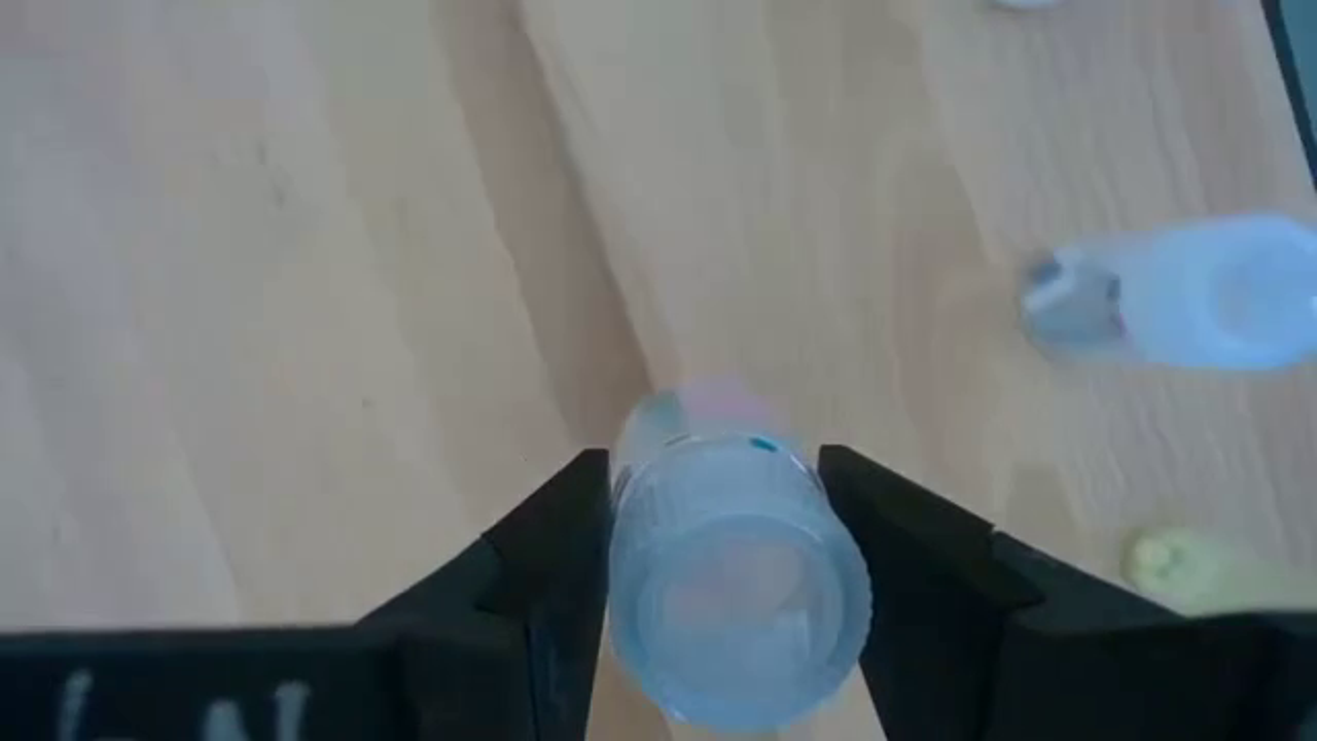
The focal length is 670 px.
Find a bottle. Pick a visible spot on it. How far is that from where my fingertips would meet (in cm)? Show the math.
Where the fingertips would meet: at (715, 480), depth ≈ 10.9 cm
Bottle: at (737, 575), depth ≈ 7.9 cm
Ahead = object depth − fingertip depth = 7.9 − 10.9 = -3.0 cm
Right of the fingertips ≈ 0.0 cm
Down from the fingertips ≈ 0.6 cm
Distance = √(ahead² + right² + down²) = √((-3.0)² + 0.0² + 0.6²) = 3.1 cm
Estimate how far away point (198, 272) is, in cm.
24.7
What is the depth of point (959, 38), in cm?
18.7
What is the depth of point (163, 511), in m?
0.254
